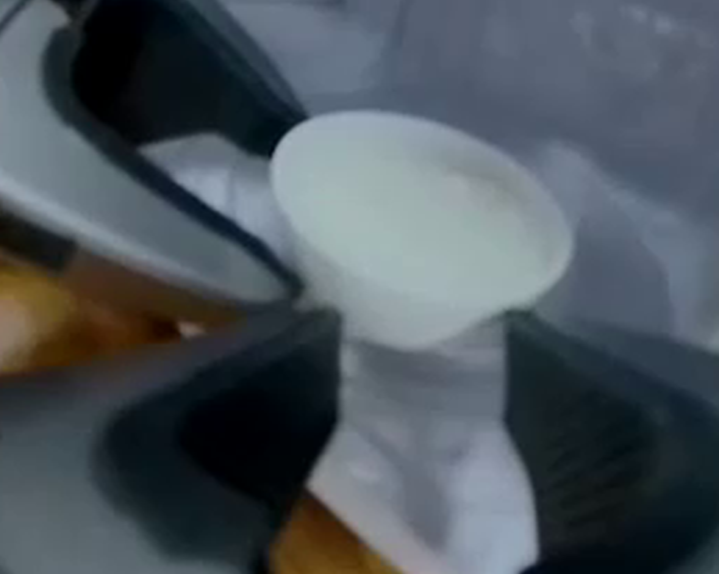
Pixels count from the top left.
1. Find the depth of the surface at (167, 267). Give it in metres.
0.090
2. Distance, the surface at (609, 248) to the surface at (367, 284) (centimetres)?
17.7
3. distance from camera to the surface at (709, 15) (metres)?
0.166
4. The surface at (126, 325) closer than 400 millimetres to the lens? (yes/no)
Yes
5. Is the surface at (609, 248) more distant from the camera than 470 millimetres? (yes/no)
No
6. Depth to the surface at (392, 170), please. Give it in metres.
0.134
